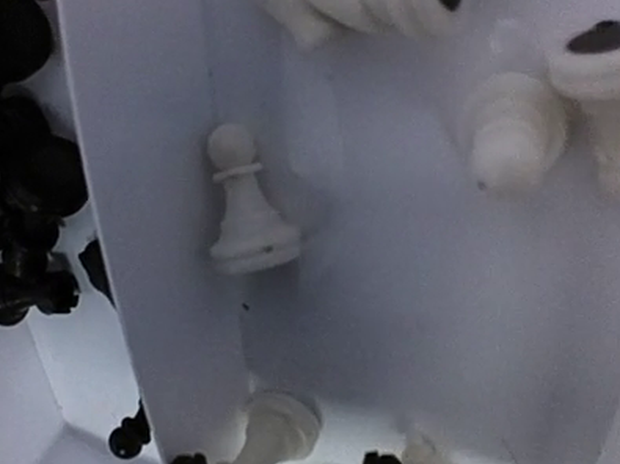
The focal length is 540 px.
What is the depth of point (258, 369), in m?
0.11
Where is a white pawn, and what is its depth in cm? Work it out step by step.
Position in the image: (259, 240)
Edges: (252, 137), (256, 271)
Size in pixels = sqrt((256 - 252)^2 + (271 - 137)^2) = 134 px
True size: about 2.3 cm
Depth = focal length * true size / size in pixels = 540 * 2.3 / 134 = 9.3 cm
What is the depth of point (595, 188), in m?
0.07
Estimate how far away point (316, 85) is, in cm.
8.3
